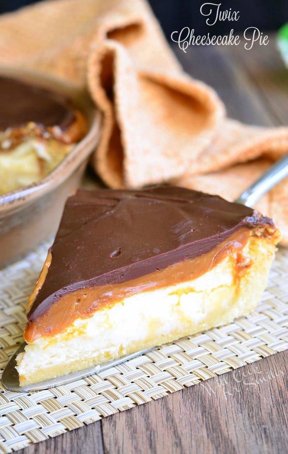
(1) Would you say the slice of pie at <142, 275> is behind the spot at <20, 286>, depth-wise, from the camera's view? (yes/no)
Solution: No
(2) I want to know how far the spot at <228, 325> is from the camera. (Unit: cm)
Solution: About 33.0 cm
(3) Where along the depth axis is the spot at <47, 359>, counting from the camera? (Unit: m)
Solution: About 0.301 m
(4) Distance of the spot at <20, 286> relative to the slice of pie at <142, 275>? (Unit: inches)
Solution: About 3.0 in
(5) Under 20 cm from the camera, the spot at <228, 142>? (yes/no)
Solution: No
